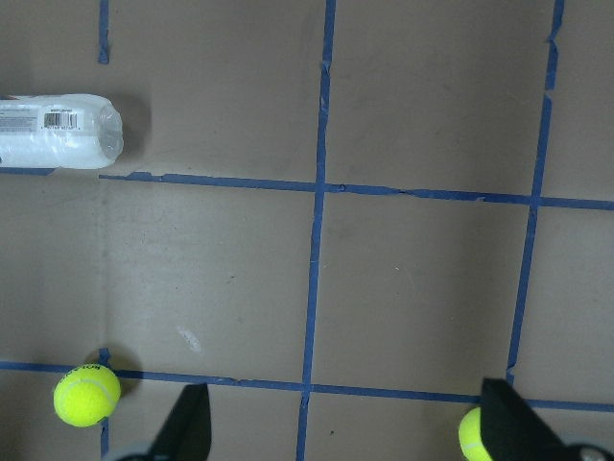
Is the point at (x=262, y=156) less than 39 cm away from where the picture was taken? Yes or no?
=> no
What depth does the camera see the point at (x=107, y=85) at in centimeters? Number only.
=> 48.6
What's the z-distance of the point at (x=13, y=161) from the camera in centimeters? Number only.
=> 44.8
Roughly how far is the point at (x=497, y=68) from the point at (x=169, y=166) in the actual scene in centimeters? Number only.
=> 37.2
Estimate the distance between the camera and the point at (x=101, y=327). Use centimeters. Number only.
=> 52.7
